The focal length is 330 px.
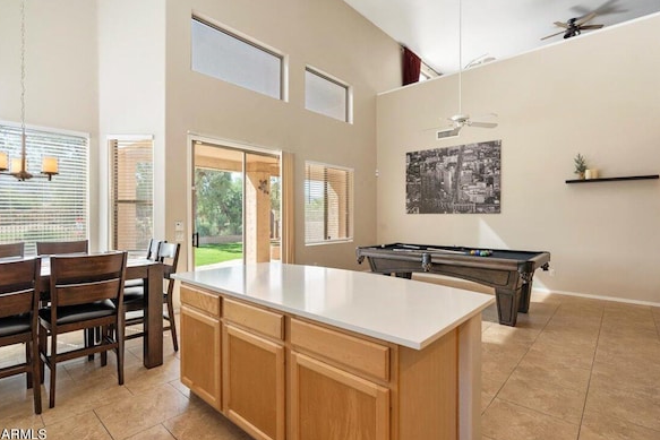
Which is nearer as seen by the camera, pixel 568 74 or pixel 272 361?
pixel 272 361

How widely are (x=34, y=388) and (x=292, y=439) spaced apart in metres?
1.83

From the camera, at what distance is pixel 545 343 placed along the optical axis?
3.32 meters

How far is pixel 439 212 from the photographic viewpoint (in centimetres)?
658

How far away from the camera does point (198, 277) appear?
2.22 metres

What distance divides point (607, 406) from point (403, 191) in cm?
530

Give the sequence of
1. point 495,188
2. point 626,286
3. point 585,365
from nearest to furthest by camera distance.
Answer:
point 585,365 < point 626,286 < point 495,188

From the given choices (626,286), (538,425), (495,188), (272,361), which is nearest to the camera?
(272,361)

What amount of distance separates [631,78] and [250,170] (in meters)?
5.74

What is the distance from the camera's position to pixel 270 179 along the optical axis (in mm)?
5737

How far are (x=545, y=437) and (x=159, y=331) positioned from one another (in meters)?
2.87

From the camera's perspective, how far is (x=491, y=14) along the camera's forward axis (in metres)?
6.51

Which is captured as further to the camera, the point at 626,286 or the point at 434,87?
the point at 434,87

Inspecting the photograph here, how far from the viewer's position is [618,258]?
4865 mm

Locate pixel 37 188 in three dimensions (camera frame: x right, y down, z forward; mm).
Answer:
(-3566, -390, 4021)

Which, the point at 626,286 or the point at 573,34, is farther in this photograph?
the point at 573,34

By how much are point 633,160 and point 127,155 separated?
7.02 meters

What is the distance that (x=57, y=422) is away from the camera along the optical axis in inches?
81.1

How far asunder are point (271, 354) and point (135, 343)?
250 cm

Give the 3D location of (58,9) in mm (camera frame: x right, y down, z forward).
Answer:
(-3426, -2657, 4114)

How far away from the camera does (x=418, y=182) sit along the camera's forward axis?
22.6 ft

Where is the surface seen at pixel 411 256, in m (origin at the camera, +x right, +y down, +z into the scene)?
(1.07, 0.47, 4.39)

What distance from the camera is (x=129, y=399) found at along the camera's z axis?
2.32 meters
